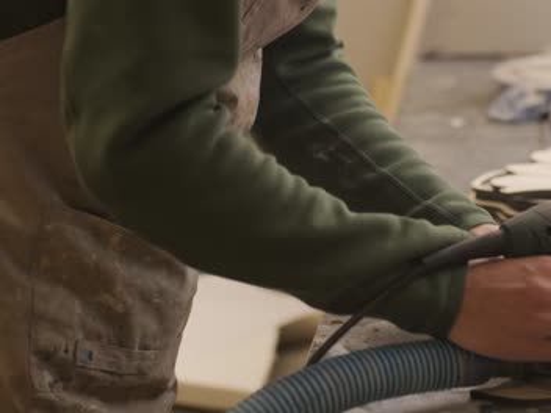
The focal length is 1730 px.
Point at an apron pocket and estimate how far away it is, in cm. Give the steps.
Position in the image: (105, 313)
Edges: (85, 213), (122, 404)
Size in the image = √((122 − 85)² + (404 − 213)²) = 195 px
Real size ≈ 16.6 cm
Distance from the camera = focal length × real size ÷ size in the image = 1730 × 16.6 ÷ 195 = 147.3 cm
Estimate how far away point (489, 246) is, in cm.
137.3
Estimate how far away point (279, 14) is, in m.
1.433
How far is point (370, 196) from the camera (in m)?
1.616
